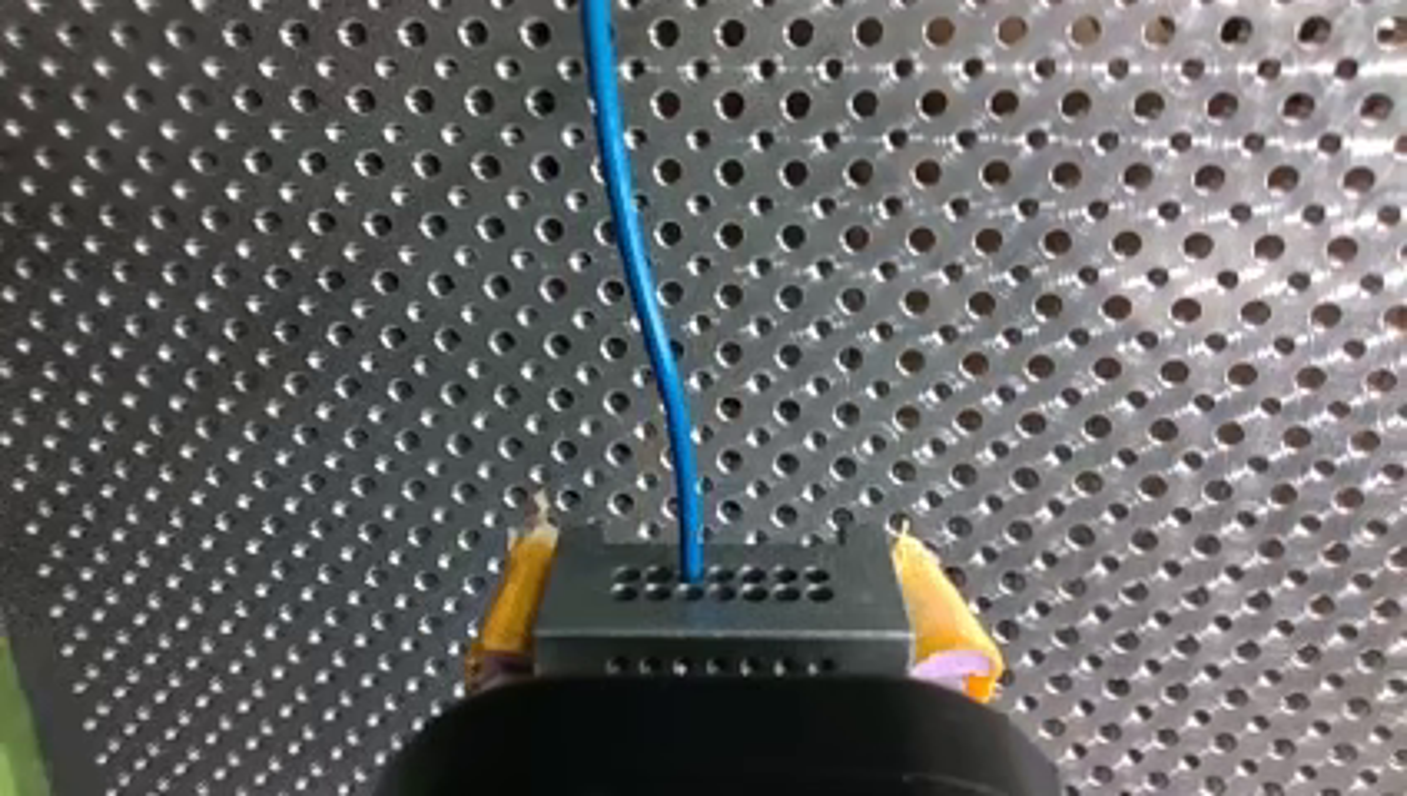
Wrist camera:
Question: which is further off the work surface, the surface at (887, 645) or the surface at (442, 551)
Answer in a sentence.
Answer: The surface at (887, 645) is higher.

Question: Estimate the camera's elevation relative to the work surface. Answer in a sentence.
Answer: It's 31.6 centimetres up.

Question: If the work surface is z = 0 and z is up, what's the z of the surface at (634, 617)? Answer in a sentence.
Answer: Its height is 23.0 centimetres.

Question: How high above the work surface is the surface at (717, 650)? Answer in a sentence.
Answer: It's 23.1 centimetres up.

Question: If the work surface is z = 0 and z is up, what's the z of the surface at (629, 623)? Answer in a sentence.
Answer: Its height is 23.1 centimetres.

